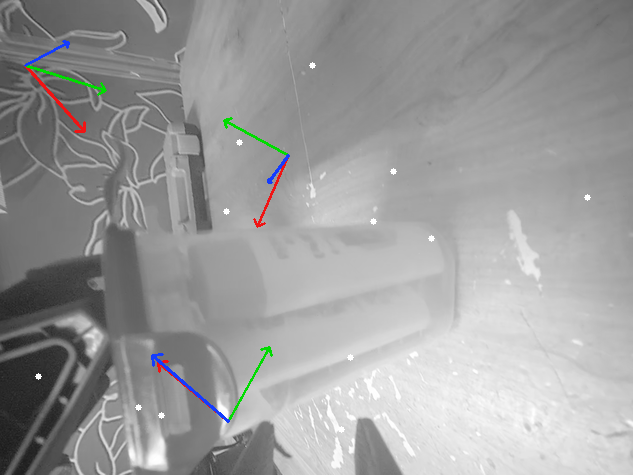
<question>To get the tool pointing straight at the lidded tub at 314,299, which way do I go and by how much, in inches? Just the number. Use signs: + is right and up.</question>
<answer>[-0.1, 1.0]</answer>
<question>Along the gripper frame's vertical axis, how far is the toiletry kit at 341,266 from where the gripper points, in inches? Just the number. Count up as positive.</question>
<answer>1.3</answer>
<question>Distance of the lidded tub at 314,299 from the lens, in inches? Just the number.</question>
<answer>4.5</answer>
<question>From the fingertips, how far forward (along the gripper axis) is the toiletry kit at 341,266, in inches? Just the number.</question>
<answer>1.9</answer>
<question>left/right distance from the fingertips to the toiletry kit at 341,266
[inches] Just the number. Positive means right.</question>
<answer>0.4</answer>
